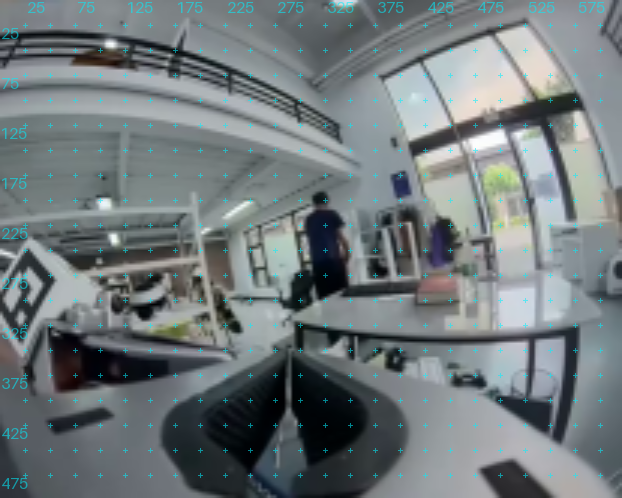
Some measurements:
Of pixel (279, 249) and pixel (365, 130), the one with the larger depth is pixel (279, 249).
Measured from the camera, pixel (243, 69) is 8.3 feet away.
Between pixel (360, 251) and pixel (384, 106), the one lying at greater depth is pixel (384, 106).
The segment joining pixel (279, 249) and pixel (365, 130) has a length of 12.9 feet.
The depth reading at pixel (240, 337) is 10.8 feet.
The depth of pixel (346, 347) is 4.6 feet.
